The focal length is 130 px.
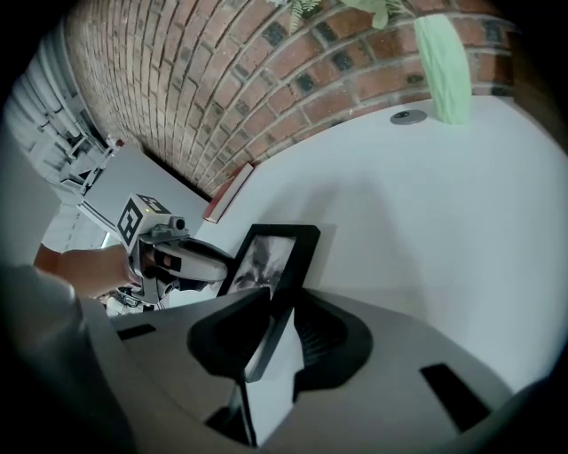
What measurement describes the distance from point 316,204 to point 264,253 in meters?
0.087

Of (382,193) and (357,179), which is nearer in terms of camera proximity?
(382,193)

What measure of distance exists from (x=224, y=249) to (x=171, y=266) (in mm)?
137

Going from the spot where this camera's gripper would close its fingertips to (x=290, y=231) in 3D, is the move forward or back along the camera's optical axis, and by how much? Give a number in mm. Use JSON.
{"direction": "forward", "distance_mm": 41}

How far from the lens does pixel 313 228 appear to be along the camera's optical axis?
13.1 centimetres

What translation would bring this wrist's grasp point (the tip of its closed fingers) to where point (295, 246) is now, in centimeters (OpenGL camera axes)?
(1.7, 3.1, -3.1)

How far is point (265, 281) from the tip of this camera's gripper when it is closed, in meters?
0.037

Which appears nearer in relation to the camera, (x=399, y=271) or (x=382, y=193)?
(x=399, y=271)

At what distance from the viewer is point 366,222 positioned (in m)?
0.110

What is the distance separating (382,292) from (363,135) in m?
0.222

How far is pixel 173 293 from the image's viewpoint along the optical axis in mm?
413

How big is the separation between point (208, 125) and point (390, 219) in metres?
0.570

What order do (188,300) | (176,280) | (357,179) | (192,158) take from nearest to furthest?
(357,179)
(176,280)
(188,300)
(192,158)

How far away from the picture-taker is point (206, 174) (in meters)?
0.703

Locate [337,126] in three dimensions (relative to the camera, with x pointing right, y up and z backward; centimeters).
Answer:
(11.5, 21.7, -24.7)

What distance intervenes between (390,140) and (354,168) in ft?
0.220

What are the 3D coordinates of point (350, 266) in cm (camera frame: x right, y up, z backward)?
(5.3, -3.4, -10.1)

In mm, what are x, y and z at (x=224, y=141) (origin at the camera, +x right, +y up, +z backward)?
(-220, 306, -424)

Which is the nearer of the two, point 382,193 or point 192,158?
point 382,193

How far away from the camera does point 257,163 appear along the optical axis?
1.551 ft

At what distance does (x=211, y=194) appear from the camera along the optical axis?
961 millimetres

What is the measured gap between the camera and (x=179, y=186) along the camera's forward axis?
0.781 metres

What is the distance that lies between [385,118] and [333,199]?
0.188 metres

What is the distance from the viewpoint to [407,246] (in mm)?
78

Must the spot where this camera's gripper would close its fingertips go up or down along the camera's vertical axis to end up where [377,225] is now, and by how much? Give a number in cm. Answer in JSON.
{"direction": "up", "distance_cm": 5.2}

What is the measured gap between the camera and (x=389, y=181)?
11.2 cm

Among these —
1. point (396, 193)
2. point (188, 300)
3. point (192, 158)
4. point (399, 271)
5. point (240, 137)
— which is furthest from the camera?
point (192, 158)
